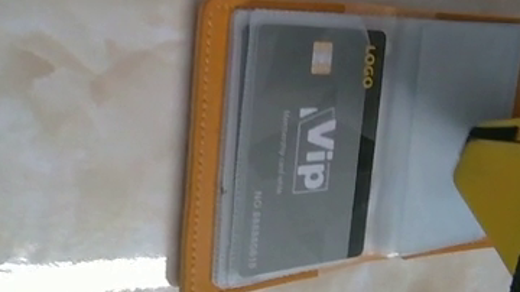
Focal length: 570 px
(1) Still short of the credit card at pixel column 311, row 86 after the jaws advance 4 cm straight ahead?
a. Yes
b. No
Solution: a.
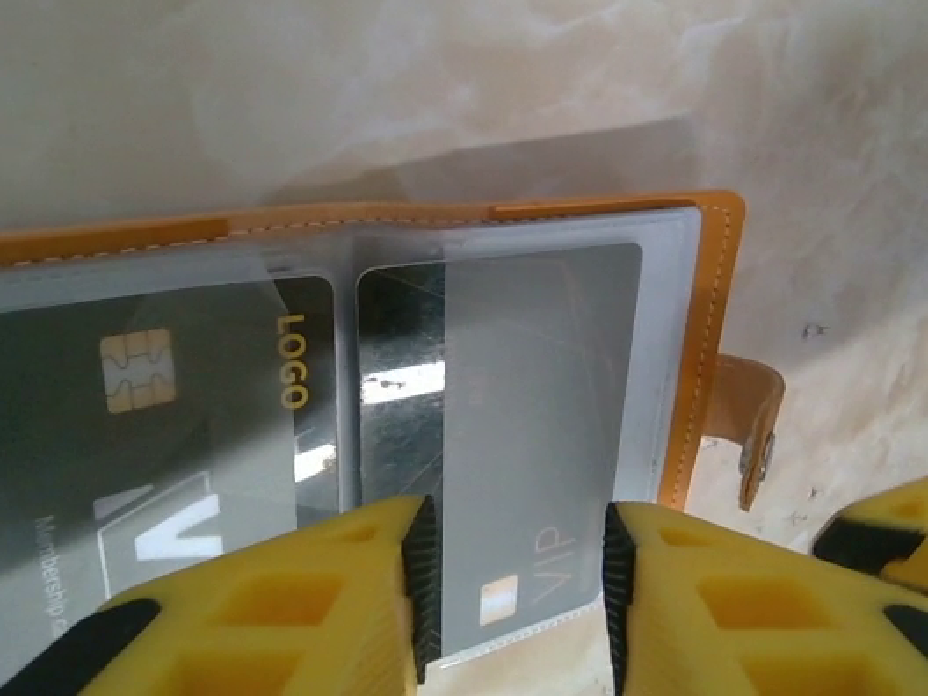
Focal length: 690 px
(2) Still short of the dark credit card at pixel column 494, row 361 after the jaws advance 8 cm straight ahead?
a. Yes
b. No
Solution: b.
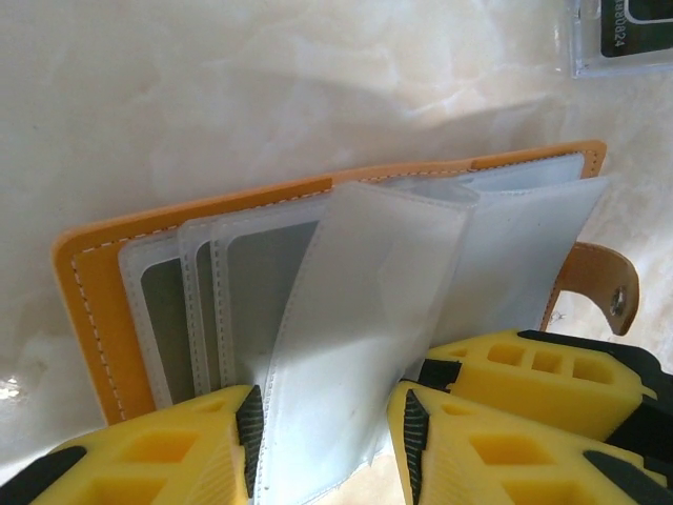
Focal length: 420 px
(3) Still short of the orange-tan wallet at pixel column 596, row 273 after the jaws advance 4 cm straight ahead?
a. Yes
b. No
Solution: a.
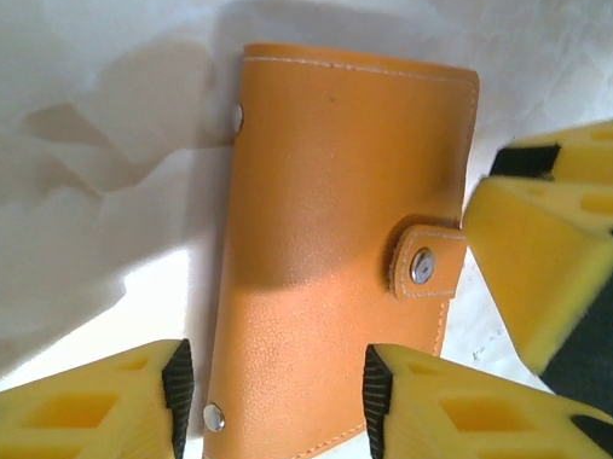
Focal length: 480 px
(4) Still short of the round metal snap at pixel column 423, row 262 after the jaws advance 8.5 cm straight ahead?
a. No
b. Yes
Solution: a.
